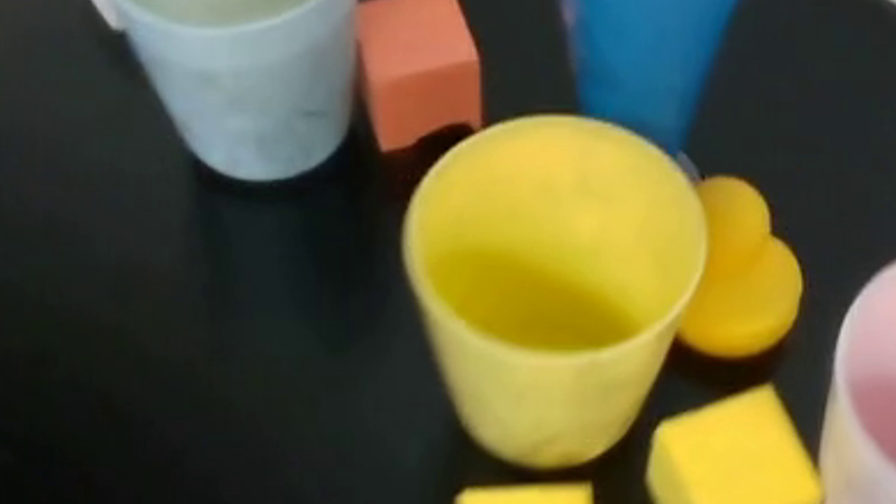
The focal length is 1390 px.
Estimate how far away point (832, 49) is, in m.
0.544
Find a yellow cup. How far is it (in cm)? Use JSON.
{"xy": [556, 231], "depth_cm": 43.6}
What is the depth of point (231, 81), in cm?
44.6
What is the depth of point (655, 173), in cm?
40.3
